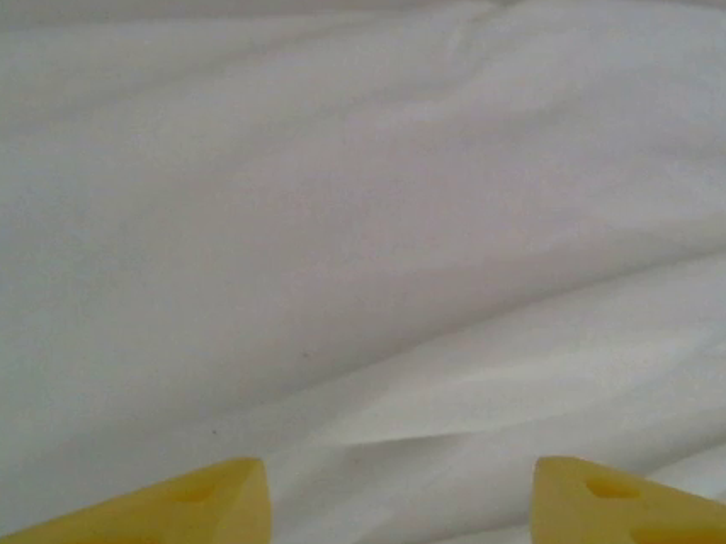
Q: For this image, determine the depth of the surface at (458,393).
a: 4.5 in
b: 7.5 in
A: b
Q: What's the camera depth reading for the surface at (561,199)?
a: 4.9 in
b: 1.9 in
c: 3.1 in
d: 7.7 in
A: d
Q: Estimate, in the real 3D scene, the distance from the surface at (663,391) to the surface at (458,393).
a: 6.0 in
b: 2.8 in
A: b
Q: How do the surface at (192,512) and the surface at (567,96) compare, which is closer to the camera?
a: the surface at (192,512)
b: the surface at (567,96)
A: a
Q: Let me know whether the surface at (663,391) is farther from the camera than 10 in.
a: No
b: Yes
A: a
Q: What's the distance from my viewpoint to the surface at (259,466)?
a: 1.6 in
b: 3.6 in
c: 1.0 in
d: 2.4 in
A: b
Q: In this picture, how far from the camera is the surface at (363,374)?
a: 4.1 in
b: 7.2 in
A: b
